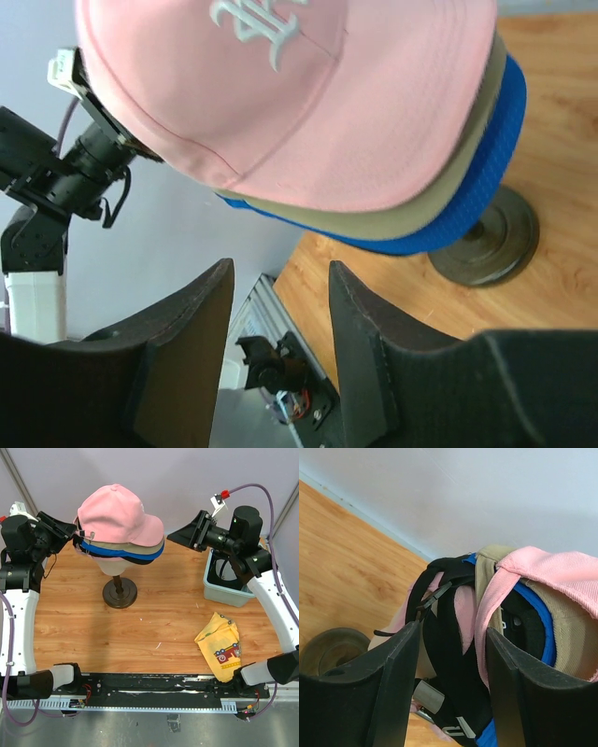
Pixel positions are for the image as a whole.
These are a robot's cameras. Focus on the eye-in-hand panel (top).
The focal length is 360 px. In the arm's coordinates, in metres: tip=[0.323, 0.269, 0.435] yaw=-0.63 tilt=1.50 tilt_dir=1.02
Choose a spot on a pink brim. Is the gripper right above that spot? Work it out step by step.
Pink brim: pixel (309, 103)
Where the gripper would land: (589, 390)
Offset right in the image ≈ 0.012 m (measured parallel to the ground, though from here the point appears left of the landing spot)
Offset up in the image ≈ 0.101 m
Image right, in the arm's axes = (cos(yaw), sin(yaw)) = (cos(-0.63), sin(-0.63)) = (0.808, -0.589)
Image up, in the arm's axes = (-sin(yaw), cos(yaw)) = (0.589, 0.808)
Move = offset right × image right + offset up × image up = 0.012 × (0.808, -0.589) + 0.101 × (0.589, 0.808) = (0.069, 0.075) m
New position = tip + move = (0.323, 0.269) + (0.069, 0.075) = (0.392, 0.344) m
Distance to move = √(0.069² + 0.075²) = 0.102 m
Lined up (within 0.02 m)? 0.102 ≥ 0.02, so no
